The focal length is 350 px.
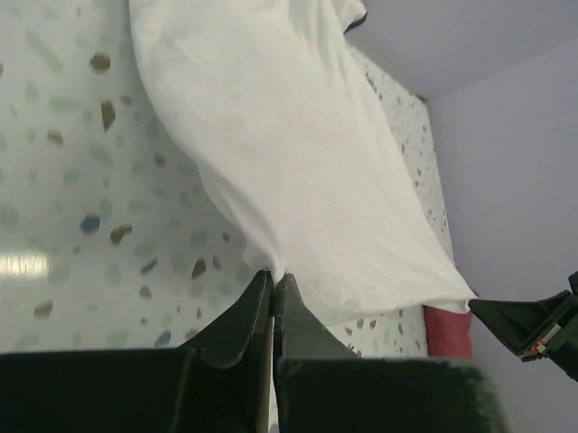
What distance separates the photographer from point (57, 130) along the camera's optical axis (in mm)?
251

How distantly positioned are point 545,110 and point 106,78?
855 millimetres

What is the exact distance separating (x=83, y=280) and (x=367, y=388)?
0.867 ft

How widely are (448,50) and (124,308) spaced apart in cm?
77.2

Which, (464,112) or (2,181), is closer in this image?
(2,181)

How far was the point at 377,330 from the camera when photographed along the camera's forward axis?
50.5 centimetres

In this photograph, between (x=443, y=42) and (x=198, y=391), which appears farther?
(x=443, y=42)

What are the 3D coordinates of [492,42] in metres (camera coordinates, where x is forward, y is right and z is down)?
(0.716, 0.407, -0.364)

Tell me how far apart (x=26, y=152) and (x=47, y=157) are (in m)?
0.01

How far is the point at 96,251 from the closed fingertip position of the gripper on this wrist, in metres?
0.17

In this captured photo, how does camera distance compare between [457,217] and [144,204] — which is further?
[457,217]

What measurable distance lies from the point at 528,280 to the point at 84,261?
2.704 ft

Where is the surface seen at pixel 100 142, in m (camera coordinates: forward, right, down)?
(0.273, -0.152, -0.060)

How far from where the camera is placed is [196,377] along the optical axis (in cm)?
3.8

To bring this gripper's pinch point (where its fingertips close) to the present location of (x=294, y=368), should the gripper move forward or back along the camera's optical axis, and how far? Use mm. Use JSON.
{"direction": "back", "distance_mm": 116}

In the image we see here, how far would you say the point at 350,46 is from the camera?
0.64 meters

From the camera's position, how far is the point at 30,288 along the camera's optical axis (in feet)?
0.72

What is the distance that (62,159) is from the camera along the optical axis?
25.0 centimetres

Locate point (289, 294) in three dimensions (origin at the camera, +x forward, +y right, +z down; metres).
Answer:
(0.111, -0.002, 0.024)

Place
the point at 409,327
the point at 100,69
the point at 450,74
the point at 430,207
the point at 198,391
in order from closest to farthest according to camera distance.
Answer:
the point at 198,391 < the point at 100,69 < the point at 409,327 < the point at 430,207 < the point at 450,74

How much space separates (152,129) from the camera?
30.8 cm

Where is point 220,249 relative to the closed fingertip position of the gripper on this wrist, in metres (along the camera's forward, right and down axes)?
(0.187, -0.062, 0.004)

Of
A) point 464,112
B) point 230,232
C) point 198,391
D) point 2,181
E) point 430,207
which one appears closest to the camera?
point 198,391

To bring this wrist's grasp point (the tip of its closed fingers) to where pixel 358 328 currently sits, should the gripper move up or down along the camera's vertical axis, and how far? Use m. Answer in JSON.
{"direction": "down", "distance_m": 0.123}

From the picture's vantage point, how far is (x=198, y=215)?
0.33 metres

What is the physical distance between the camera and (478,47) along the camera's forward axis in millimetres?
728

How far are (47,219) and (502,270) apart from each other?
0.84m
